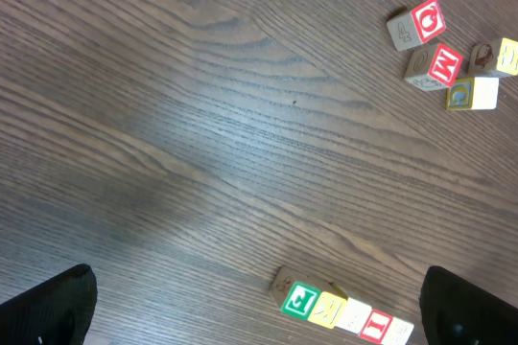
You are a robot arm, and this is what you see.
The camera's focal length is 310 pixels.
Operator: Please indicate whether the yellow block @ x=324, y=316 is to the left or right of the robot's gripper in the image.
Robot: Right.
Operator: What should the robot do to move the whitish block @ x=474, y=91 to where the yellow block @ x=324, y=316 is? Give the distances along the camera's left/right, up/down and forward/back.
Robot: 14.4 cm left, 20.6 cm down and 1.3 cm back.
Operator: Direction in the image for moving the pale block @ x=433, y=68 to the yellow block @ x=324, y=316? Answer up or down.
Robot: Down.
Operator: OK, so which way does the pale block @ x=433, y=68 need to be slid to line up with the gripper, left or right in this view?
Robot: Left.
